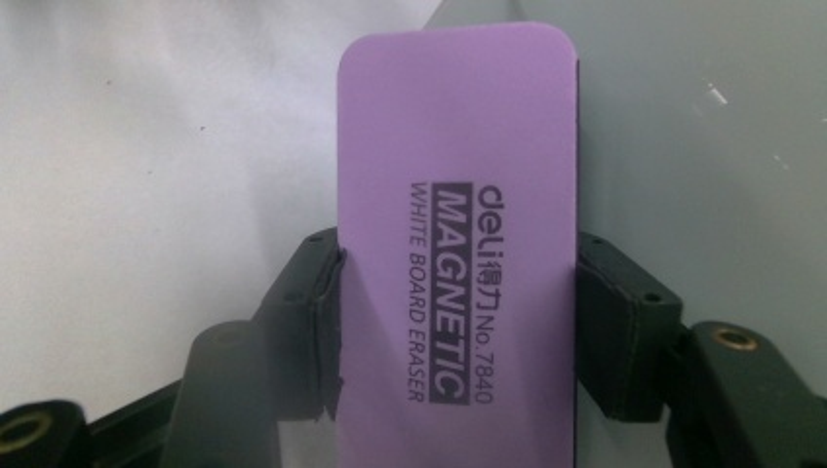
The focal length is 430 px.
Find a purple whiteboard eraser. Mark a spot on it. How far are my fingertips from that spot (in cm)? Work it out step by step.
Where the fingertips would meet: at (446, 258), depth ≈ 11.2 cm
Purple whiteboard eraser: at (457, 96), depth ≈ 7.8 cm
Ahead = object depth - fingertip depth = 7.8 - 11.2 = -3.4 cm
Right of the fingertips ≈ -0.1 cm
Down from the fingertips ≈ -3.2 cm
Straight-line distance = √(ahead² + right² + down²) = √((-3.4)² + (-0.1)² + (-3.2)²) = 4.7 cm
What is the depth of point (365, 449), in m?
0.089
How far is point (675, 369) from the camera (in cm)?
6.6
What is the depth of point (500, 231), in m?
0.080
